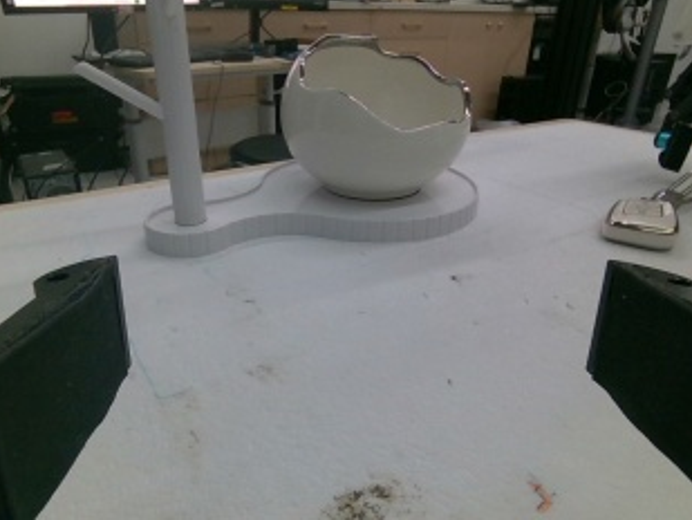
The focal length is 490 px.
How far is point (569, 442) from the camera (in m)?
0.168
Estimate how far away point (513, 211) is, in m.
0.370
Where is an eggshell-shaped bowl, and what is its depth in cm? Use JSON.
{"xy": [384, 135], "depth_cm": 30.0}
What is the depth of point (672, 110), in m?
0.429
